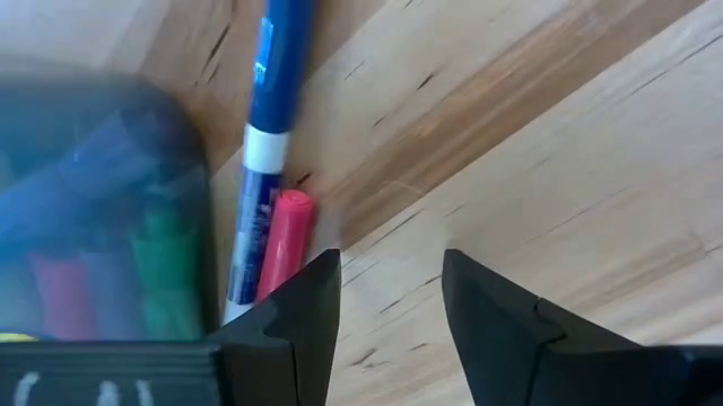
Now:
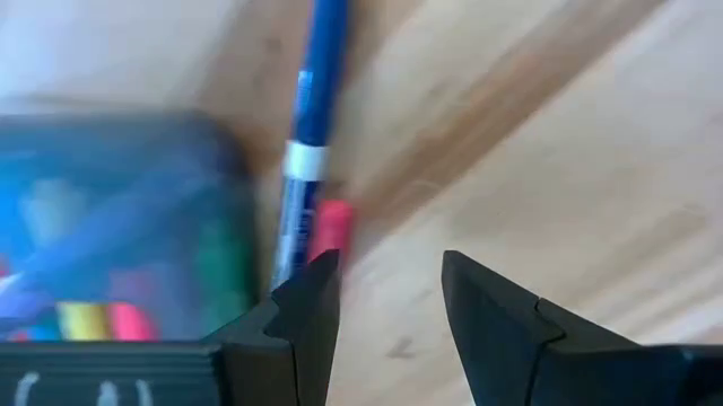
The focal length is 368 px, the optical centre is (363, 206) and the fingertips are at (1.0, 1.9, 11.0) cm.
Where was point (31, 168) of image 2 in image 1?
out of view
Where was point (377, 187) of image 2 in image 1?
[347, 186]
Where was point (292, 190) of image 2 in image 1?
[247, 181]
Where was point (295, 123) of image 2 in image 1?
[253, 107]
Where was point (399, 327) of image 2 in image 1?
[364, 336]
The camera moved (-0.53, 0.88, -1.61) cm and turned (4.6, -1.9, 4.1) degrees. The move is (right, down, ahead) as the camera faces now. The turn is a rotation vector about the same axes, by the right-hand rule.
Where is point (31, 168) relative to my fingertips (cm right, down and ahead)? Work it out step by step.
Same point in image 1: out of view, so can't triangulate
Depth by eye ≈ 11.7 cm
Right of the camera ≈ -10.8 cm
Down from the camera ≈ -1.2 cm
Offset = (right, down, depth) - fingertips = (-10.8, -1.2, 11.7) - (1.0, 1.9, 11.0) = (-11.8, -3.1, 0.7) cm
Is that point where the fingertips would close? no
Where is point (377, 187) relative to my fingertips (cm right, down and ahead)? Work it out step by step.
Same point in image 1: (347, 186)
Lens distortion: small
With the camera's turn undone = (347, 186) rotated by (-4.6, 1.9, -4.1) degrees = (359, 216)
Shift in y = 216 - 187 = 29 px
Pixels from centre = 216 - 206 = 10 px
Depth = (focal length × move down - pixels from centre × move ahead) / shift = (368 × 0.88 - 10 × (-1.61)) / 29 = (323.84 - (-16.1)) / 29 = 339.94 / 29 = 11.7 cm
Right of the camera = (x - centre x) × depth / focal length = (377 - 363) × 11.7 / 368 = 0.4 cm
Down from the camera = (y - centre y) × depth / focal length = (187 - 206) × 11.7 / 368 = -0.6 cm
Offset = (right, down, depth) - fingertips = (0.4, -0.6, 11.7) - (1.0, 1.9, 11.0) = (-0.6, -2.5, 0.7) cm
Is that point where the fingertips would close? no
